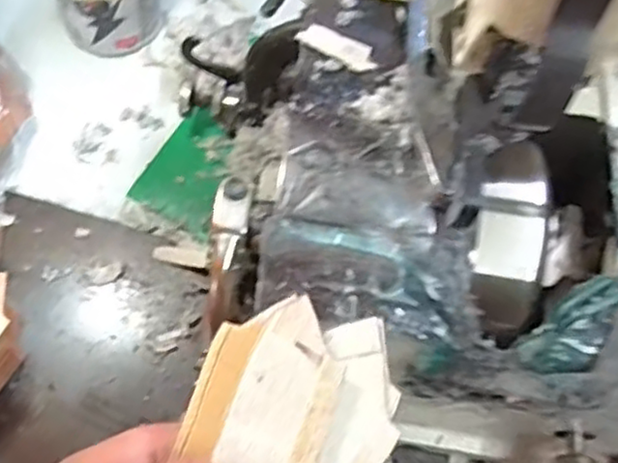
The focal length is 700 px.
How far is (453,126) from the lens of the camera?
0.28m

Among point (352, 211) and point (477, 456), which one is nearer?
point (352, 211)

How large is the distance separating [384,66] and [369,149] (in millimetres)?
47

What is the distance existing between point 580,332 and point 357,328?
0.316 ft

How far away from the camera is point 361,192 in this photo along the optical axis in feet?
0.90

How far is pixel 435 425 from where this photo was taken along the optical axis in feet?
1.18

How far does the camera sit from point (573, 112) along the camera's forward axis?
1.003 ft

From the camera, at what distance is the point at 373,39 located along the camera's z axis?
305 mm

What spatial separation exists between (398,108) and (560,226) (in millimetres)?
81

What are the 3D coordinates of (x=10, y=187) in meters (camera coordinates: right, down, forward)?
(-0.182, -0.027, 0.406)

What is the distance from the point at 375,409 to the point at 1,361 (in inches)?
8.20

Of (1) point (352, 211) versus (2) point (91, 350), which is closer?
(1) point (352, 211)

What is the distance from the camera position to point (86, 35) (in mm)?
437

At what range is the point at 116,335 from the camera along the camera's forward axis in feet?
1.25

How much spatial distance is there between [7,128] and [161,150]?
95 millimetres

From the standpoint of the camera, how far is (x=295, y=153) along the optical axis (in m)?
0.28

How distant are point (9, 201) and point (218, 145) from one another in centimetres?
13.1

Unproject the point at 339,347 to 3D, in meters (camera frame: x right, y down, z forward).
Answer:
(0.009, 0.037, 0.230)

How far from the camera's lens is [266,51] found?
364 mm

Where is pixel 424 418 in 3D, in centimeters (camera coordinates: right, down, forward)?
(5.4, 9.1, 35.8)
